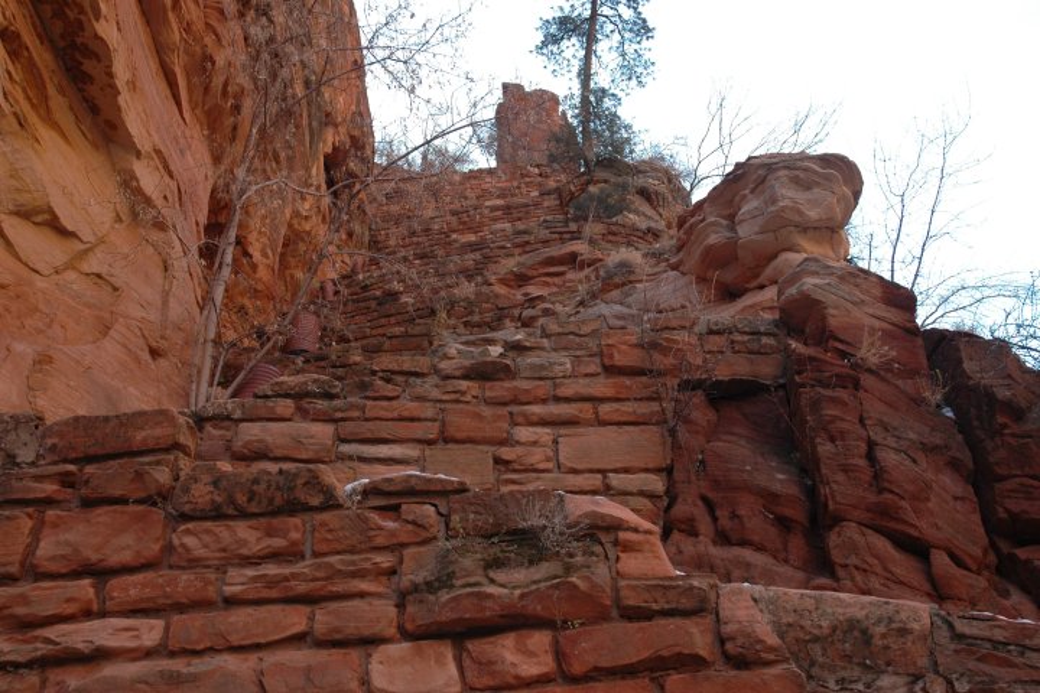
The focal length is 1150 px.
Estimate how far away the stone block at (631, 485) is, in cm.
693.6
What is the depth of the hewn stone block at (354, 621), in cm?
445.9
